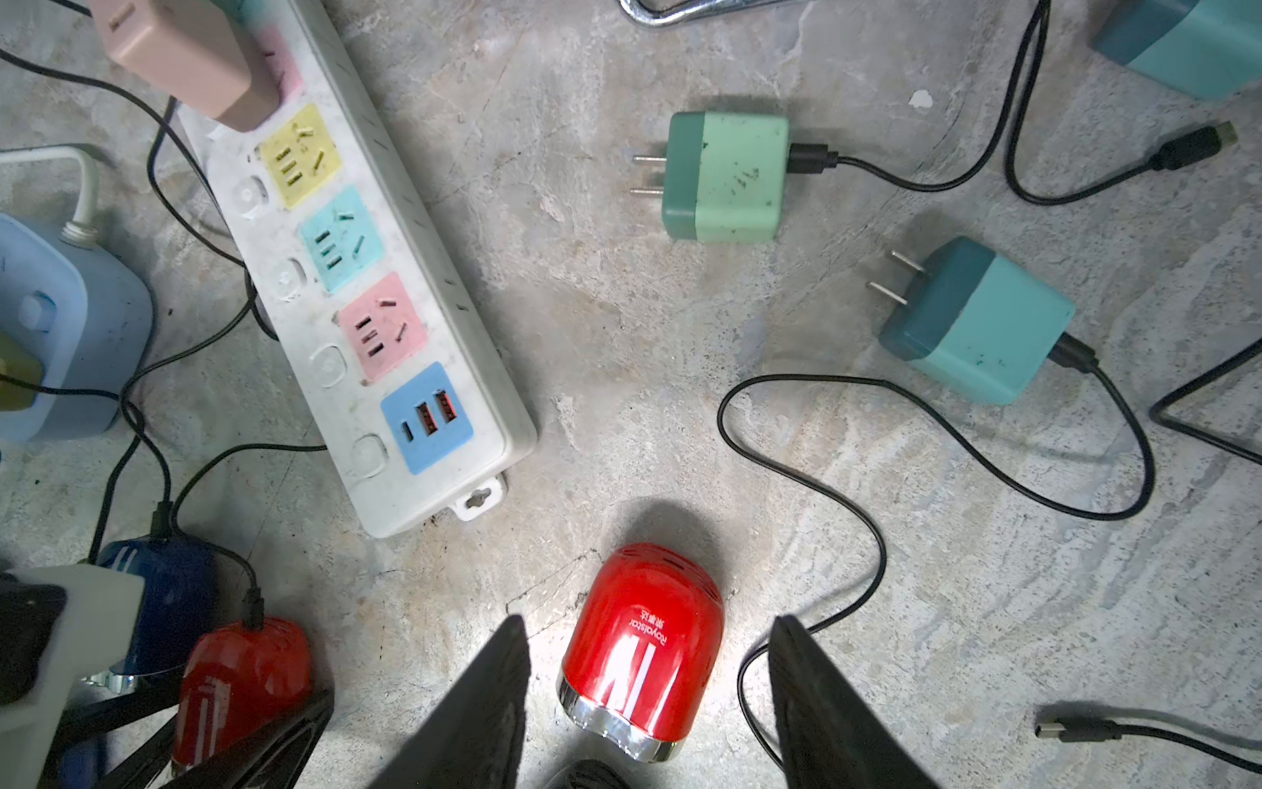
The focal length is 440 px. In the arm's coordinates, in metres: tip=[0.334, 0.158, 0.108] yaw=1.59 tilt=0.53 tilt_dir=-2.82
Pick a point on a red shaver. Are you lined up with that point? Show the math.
Red shaver: pixel (641, 653)
Spot straight below the gripper: (685, 523)
Offset right in the image ~ -0.015 m
Offset up in the image ~ -0.039 m
Image right, in the arm's axes = (cos(yaw), sin(yaw)) = (cos(1.59), sin(1.59)) = (-0.019, 1.000)
Image up, in the arm's axes = (-sin(yaw), cos(yaw)) = (-1.000, -0.019)
Move = offset right * image right + offset up * image up = -0.015 * (-0.019, 1.000) + (-0.039) * (-1.000, -0.019) = (0.039, -0.014) m
Goal = tip + move = (0.334, 0.158) + (0.039, -0.014) = (0.373, 0.144) m
Length of the move = sqrt(0.039**2 + (-0.014)**2) = 0.041 m
Lined up (within 0.02 m)? 0.041 >= 0.02, so no
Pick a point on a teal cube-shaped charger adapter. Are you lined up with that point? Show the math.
Teal cube-shaped charger adapter: pixel (979, 321)
Spot straight below the gripper: (685, 523)
Offset right in the image ~ 0.105 m
Offset up in the image ~ 0.077 m
Image right, in the arm's axes = (cos(yaw), sin(yaw)) = (cos(1.59), sin(1.59)) = (-0.019, 1.000)
Image up, in the arm's axes = (-sin(yaw), cos(yaw)) = (-1.000, -0.019)
Move = offset right * image right + offset up * image up = 0.105 * (-0.019, 1.000) + 0.077 * (-1.000, -0.019) = (-0.079, 0.104) m
Goal = tip + move = (0.334, 0.158) + (-0.079, 0.104) = (0.255, 0.262) m
Length of the move = sqrt((-0.079)**2 + 0.104**2) = 0.131 m
Lined up (within 0.02 m)? 0.131 >= 0.02, so no
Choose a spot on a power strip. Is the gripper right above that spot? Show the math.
Power strip: pixel (414, 401)
Spot straight below the gripper: (685, 523)
Offset right in the image ~ -0.112 m
Offset up in the image ~ 0.050 m
Image right, in the arm's axes = (cos(yaw), sin(yaw)) = (cos(1.59), sin(1.59)) = (-0.019, 1.000)
Image up, in the arm's axes = (-sin(yaw), cos(yaw)) = (-1.000, -0.019)
Move = offset right * image right + offset up * image up = -0.112 * (-0.019, 1.000) + 0.050 * (-1.000, -0.019) = (-0.048, -0.113) m
Goal = tip + move = (0.334, 0.158) + (-0.048, -0.113) = (0.286, 0.045) m
Length of the move = sqrt((-0.048)**2 + (-0.113)**2) = 0.123 m
Lined up (within 0.02 m)? 0.123 >= 0.02, so no
